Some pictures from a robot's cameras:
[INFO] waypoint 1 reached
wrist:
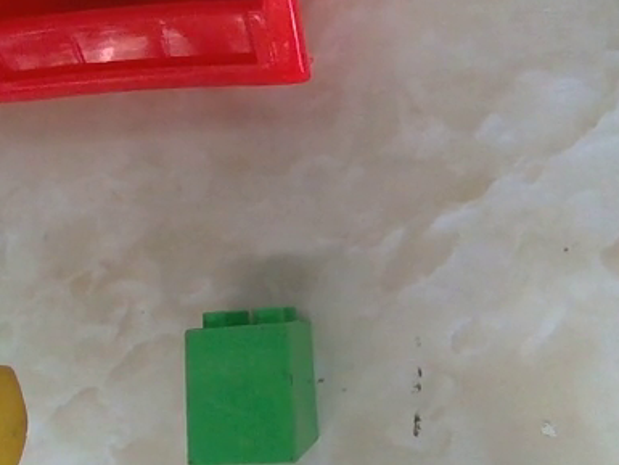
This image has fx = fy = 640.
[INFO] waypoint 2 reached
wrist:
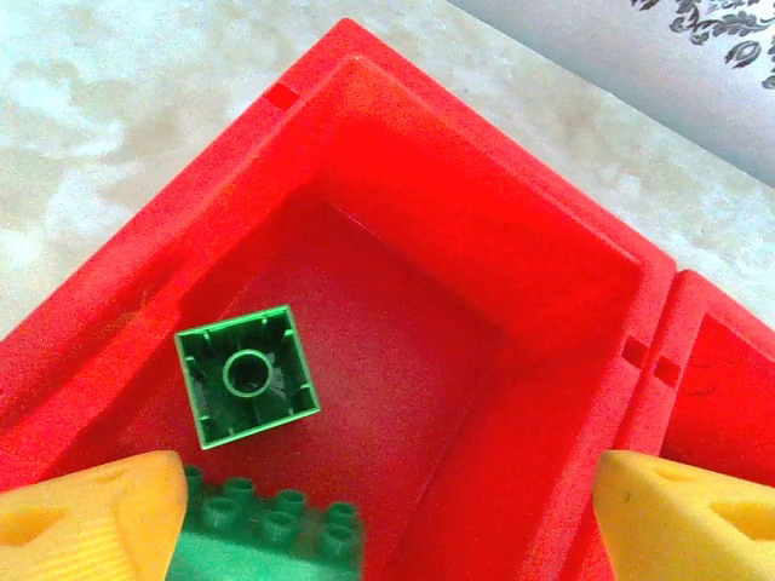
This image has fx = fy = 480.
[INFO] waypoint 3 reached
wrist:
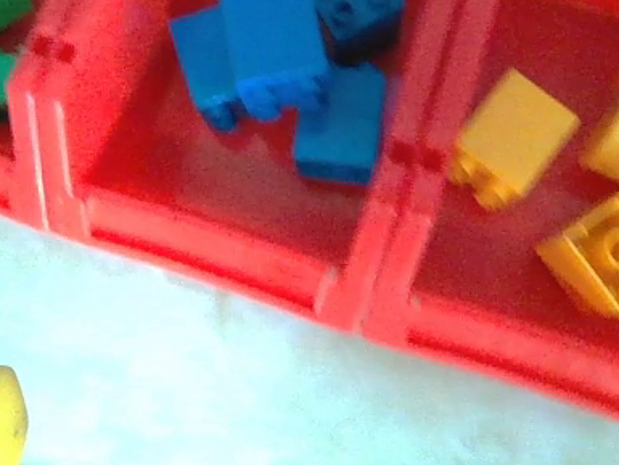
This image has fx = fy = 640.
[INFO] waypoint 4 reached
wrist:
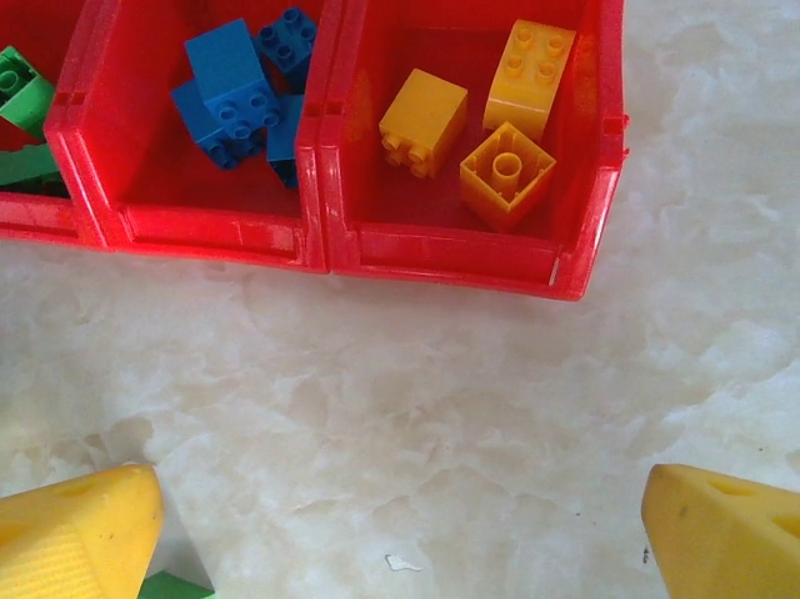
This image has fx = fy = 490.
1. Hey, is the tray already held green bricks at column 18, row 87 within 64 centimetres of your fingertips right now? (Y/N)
Y
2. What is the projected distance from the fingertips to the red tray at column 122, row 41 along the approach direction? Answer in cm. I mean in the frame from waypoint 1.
13 centimetres
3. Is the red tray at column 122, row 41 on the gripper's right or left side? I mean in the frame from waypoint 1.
Left
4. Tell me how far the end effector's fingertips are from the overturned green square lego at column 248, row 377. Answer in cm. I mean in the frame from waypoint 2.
7 centimetres
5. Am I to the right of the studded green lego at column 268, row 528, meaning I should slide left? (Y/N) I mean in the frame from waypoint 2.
Y
